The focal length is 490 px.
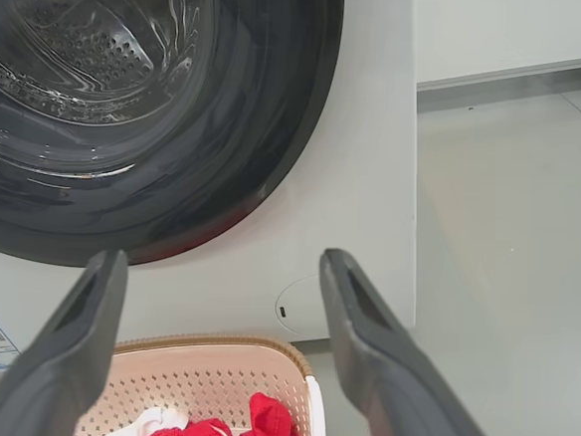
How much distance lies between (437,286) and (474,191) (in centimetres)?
24.8

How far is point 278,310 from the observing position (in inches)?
23.40

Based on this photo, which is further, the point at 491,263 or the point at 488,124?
the point at 488,124

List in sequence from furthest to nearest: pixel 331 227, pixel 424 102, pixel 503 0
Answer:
pixel 424 102
pixel 503 0
pixel 331 227

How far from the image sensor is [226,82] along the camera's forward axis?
421 mm

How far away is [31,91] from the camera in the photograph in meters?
0.475

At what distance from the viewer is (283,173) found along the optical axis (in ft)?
1.489

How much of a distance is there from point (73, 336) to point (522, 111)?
1.166m

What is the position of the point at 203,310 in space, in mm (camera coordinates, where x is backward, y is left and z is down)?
(-589, 106, 113)

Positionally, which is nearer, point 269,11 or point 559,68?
point 269,11

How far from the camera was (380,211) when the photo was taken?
0.522 m

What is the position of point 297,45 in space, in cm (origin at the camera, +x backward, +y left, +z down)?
(-39.4, -0.5, -13.3)

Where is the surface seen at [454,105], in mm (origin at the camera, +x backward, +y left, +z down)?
(-1178, -368, -254)

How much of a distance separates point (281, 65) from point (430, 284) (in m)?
0.437

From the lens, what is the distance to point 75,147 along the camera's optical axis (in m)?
0.476

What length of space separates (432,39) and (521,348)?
26.55 inches

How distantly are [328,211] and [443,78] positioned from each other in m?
0.691

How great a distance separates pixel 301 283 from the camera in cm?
57.3

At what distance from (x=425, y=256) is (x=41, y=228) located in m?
0.543

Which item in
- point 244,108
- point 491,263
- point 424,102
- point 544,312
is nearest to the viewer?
point 244,108

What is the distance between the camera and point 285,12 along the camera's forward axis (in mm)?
382

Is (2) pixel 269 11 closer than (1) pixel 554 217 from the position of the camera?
Yes

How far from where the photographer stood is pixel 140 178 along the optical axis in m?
0.462
